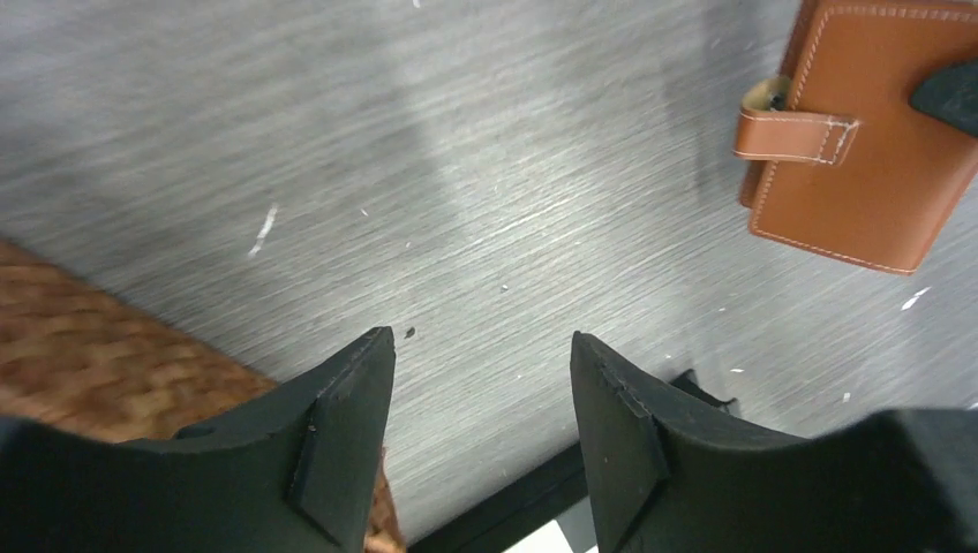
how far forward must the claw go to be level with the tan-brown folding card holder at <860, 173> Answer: 3.5 inches
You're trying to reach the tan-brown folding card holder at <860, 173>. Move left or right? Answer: Right
